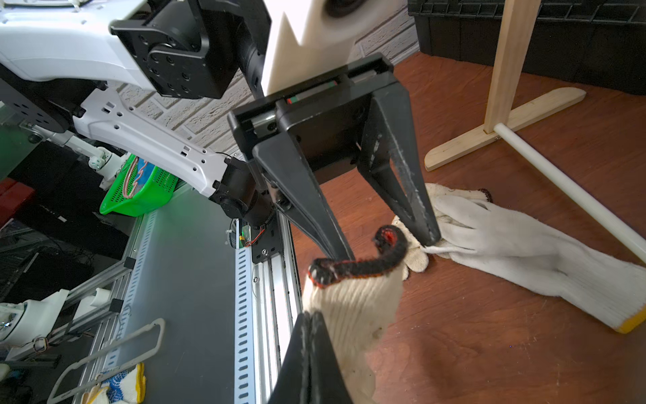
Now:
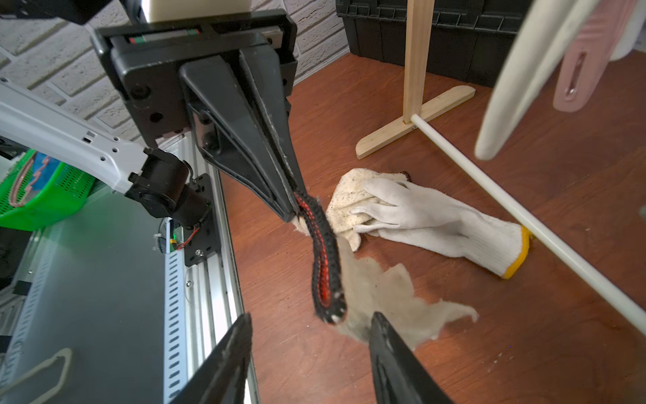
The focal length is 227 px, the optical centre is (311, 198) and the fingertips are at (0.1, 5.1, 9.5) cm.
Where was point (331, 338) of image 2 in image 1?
[392, 358]
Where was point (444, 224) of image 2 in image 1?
[535, 256]
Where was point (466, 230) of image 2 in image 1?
[565, 266]
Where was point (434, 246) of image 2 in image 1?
[520, 279]
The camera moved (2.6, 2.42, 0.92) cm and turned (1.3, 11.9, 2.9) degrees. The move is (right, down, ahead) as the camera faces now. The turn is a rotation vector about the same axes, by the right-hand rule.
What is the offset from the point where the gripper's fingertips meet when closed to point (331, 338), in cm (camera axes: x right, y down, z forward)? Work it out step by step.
Same point in image 1: (392, 358)
Lens distortion: small
With the camera's turn undone = (392, 358) rotated by (-1.3, -11.9, -2.9) degrees = (350, 354)
Parallax in x = 350 - 331 = 19 px
Pixels from centre = 350 - 311 = 39 px
Depth = (focal length × move right - pixels from centre × move ahead) / parallax = (227 × 2.6 - 39 × 0.92) / 19 = (590.2 - 35.88) / 19 = 554.32 / 19 = 29.2 cm
Right of the camera ≈ 2.5 cm
Down from the camera ≈ 16.9 cm
From the fingertips = (right, down, depth) - fingertips = (2.5, 16.9, 29.2) - (0.1, 5.1, 9.5) = (2.4, 11.8, 19.7) cm
Would the fingertips close on that exact spot? no
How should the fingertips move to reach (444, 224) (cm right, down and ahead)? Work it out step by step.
Same point in image 1: (535, 256)
Lens distortion: small, but non-square pixels can throw off triangulation
Depth by eye ≈ 29.4 cm
Right of the camera ≈ 17.3 cm
Down from the camera ≈ 3.2 cm
From the fingertips = (right, down, depth) - fingertips = (17.3, 3.2, 29.4) - (0.1, 5.1, 9.5) = (17.2, -1.9, 19.9) cm
Would the fingertips close on that exact spot? no
